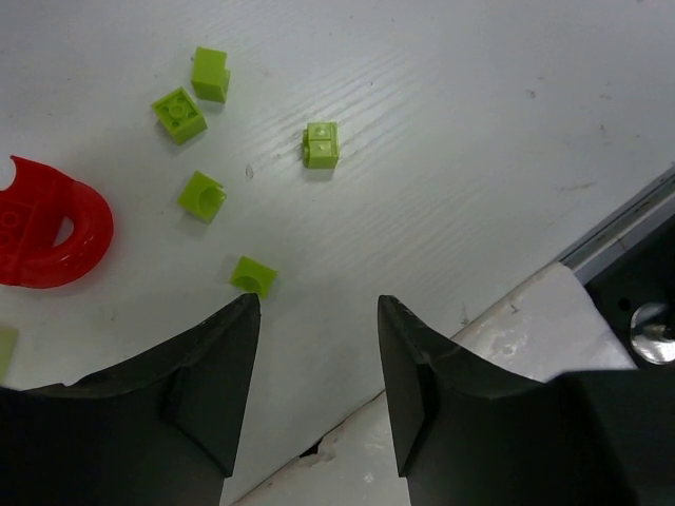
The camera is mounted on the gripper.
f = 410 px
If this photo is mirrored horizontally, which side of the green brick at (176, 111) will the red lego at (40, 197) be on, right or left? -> Right
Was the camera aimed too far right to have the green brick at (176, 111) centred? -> Yes
